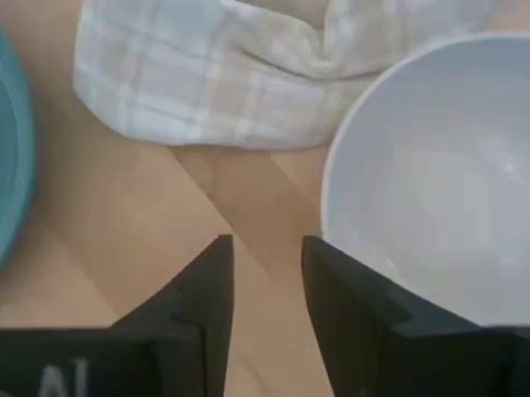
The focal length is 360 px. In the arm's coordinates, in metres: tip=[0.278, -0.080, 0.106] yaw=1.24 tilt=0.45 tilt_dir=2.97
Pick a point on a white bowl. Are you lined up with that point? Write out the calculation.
White bowl: at (467, 175)
Spot straight below the gripper: (265, 242)
Offset right in the image ≈ 0.127 m
Offset up in the image ≈ 0.043 m
Image right, in the arm's axes = (cos(yaw), sin(yaw)) = (cos(1.24), sin(1.24)) = (0.325, 0.946)
Image up, in the arm's axes = (-sin(yaw), cos(yaw)) = (-0.946, 0.325)
Move = offset right · image right + offset up · image up = 0.127 · (0.325, 0.946) + 0.043 · (-0.946, 0.325) = (0.001, 0.134) m
New position = tip + move = (0.278, -0.080) + (0.001, 0.134) = (0.279, 0.054) m
Length of the move = √(0.001² + 0.134²) = 0.134 m
Lined up (within 0.02 m)? 0.134 ≥ 0.02, so no
